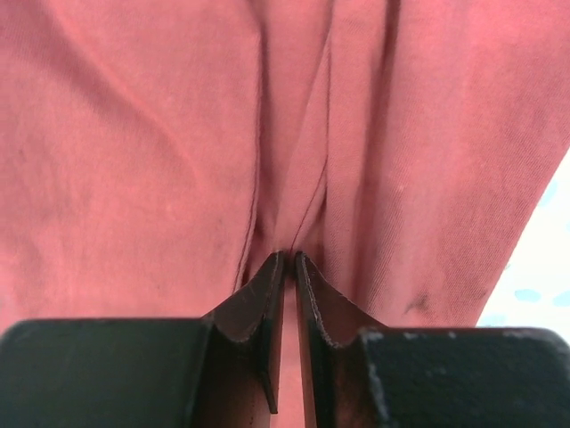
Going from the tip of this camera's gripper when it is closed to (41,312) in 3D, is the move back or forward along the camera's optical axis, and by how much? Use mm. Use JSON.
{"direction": "forward", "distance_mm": 24}

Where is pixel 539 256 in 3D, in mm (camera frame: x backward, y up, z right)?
(-149, -16, 106)

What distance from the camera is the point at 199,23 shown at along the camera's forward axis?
0.119 metres

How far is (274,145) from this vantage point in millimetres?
135

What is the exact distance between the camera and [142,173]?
142mm

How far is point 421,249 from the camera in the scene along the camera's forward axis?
0.468 ft

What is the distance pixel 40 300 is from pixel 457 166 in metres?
0.199

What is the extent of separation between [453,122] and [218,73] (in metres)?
0.086

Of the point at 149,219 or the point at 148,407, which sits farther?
the point at 149,219

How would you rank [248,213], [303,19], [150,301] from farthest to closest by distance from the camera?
[150,301], [248,213], [303,19]

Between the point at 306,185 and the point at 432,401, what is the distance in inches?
4.25

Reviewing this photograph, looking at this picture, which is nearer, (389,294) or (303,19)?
(303,19)

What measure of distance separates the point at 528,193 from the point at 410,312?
6.7cm

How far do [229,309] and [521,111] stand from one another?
0.395ft

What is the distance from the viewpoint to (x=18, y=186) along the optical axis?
148 mm

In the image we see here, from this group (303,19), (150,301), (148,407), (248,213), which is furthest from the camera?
(150,301)

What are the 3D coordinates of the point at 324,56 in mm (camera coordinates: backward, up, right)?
(-120, 56, 11)

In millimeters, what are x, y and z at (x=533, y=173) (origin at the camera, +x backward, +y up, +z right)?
(-130, 17, 91)

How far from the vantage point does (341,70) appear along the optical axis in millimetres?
119

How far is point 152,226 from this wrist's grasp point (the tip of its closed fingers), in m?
0.061

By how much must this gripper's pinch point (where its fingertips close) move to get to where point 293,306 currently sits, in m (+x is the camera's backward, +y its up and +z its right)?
(-0.005, -0.020, 0.002)

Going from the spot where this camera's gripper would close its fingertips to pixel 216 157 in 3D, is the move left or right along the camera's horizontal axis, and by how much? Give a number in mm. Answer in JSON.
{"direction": "left", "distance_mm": 28}

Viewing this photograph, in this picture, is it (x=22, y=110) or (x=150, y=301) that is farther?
(x=150, y=301)

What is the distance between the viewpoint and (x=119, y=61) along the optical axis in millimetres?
124

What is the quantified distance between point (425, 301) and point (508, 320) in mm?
46

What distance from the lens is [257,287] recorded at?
0.347 ft

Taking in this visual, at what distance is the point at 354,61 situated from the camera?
0.388 feet
